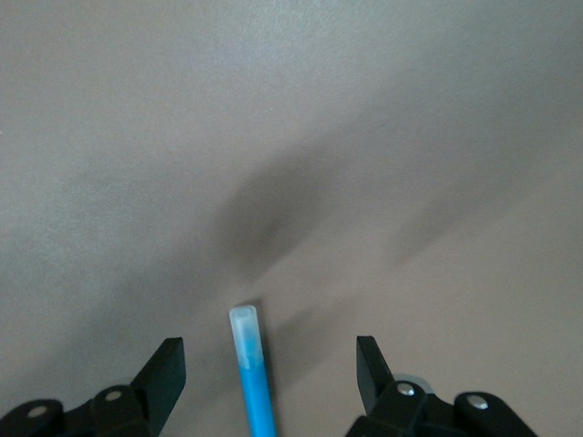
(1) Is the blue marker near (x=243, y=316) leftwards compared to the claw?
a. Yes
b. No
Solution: a
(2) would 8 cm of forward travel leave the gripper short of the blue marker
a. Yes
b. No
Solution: b
